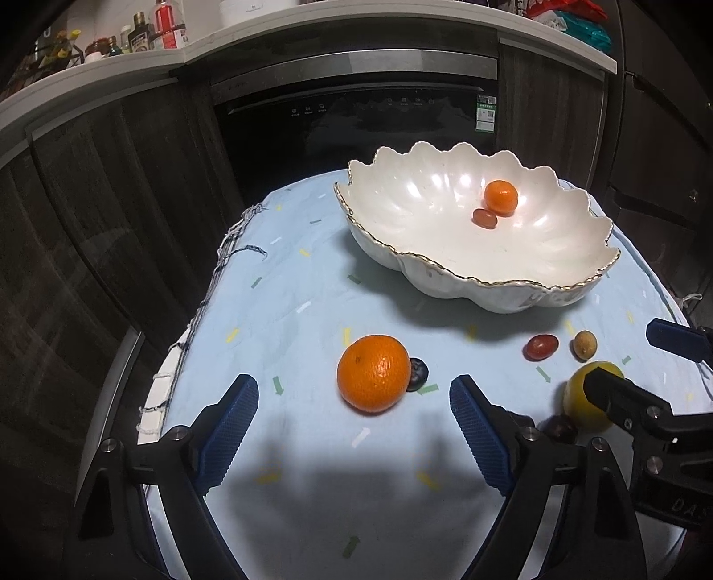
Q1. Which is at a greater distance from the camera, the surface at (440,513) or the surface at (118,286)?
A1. surface at (118,286)

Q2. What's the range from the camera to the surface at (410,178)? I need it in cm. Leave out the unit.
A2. 31.2

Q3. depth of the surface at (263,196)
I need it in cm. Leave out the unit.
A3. 58.6

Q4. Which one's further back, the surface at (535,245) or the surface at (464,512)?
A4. surface at (535,245)

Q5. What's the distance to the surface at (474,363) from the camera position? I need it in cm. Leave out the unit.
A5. 17.6

